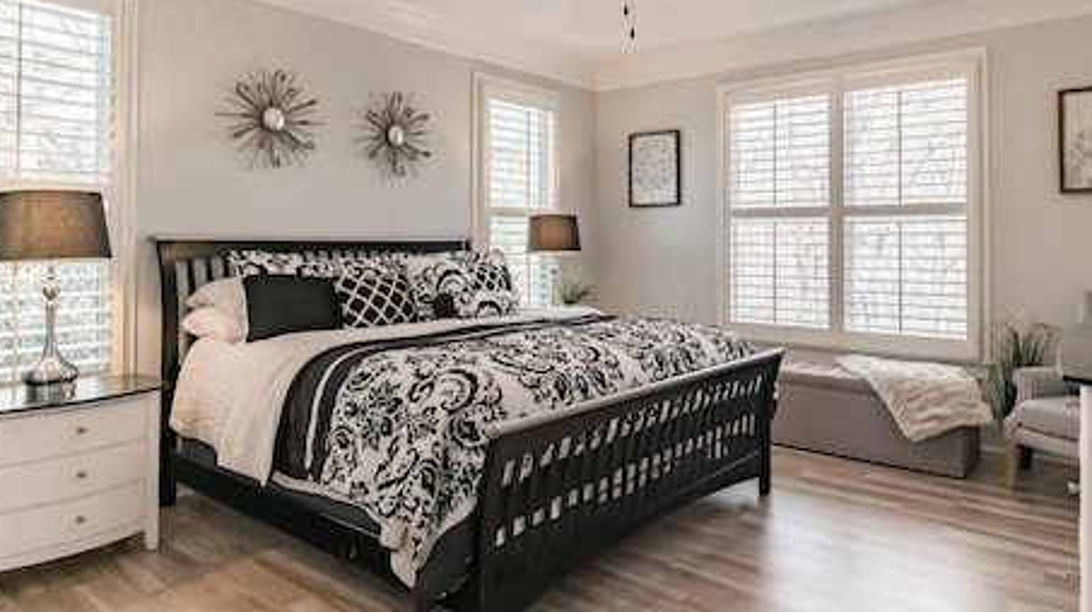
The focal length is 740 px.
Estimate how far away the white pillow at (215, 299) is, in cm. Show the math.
Edges: (185, 301), (245, 310)
Actual span ≈ 28.8 cm
Span in the image = sqrt((245 - 185)^2 + (310 - 301)^2) = 61 px
Distance from the camera = focal length * actual span / span in the image = 740 * 28.8 / 61 = 349.4 cm
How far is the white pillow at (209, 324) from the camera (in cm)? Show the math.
Edges: (181, 320), (246, 328)
Actual span ≈ 30.5 cm
Span in the image = sqrt((246 - 181)^2 + (328 - 320)^2) = 65 px
Distance from the camera = focal length * actual span / span in the image = 740 * 30.5 / 65 = 347.2 cm
